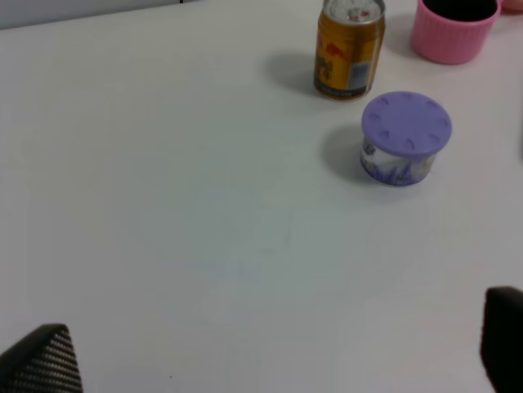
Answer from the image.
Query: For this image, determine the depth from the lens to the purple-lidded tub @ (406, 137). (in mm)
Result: about 434 millimeters
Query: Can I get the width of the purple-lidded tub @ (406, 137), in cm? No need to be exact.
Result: about 7 centimeters
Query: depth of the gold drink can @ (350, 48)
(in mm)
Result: about 478 millimeters
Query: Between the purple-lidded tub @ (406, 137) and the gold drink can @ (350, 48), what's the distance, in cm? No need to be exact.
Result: about 11 centimeters
